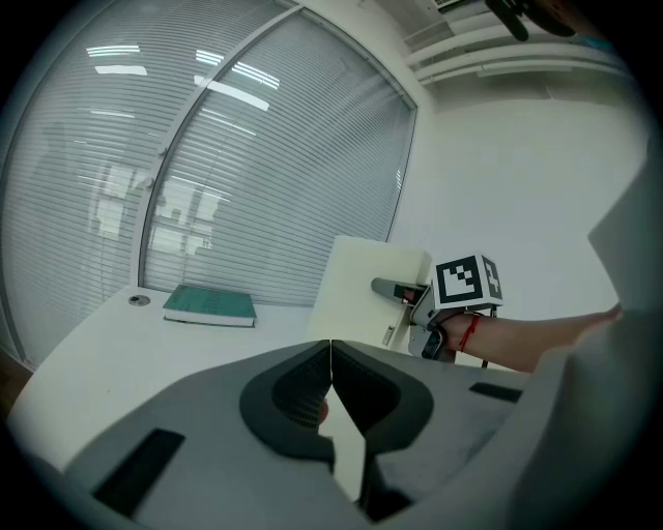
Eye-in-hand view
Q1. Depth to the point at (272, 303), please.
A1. It's 630 millimeters away.

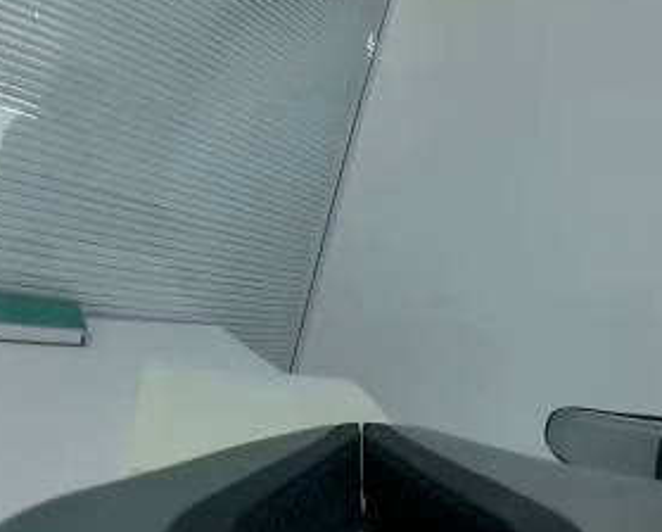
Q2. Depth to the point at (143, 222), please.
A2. It's 810 millimeters away.

